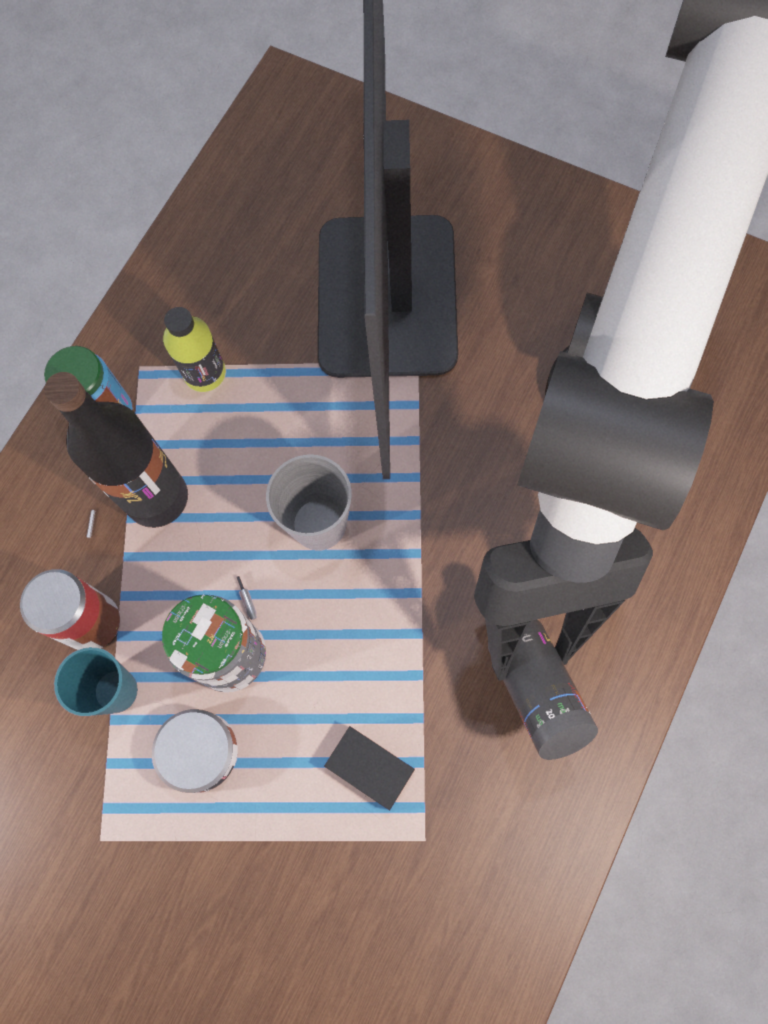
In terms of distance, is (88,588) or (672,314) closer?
(672,314)

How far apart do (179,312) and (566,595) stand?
1.715 feet

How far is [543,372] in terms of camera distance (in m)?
1.118

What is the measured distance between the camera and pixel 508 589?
0.756 meters

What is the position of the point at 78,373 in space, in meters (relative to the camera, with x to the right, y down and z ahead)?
(-0.332, -0.150, 1.010)

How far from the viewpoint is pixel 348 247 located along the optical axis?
3.819ft

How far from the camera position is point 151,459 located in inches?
36.99

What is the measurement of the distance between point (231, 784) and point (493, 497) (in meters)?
0.429

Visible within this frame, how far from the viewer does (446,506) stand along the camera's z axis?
1.072 metres

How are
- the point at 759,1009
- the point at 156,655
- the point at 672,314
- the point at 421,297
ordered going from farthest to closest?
1. the point at 759,1009
2. the point at 421,297
3. the point at 156,655
4. the point at 672,314

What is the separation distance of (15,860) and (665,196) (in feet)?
2.912

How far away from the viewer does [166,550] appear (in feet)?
3.499

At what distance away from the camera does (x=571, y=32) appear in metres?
2.035

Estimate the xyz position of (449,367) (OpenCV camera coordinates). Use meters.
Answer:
(0.078, -0.173, 1.111)

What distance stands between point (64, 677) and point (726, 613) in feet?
3.826

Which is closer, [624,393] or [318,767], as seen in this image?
[624,393]

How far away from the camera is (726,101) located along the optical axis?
0.629 m
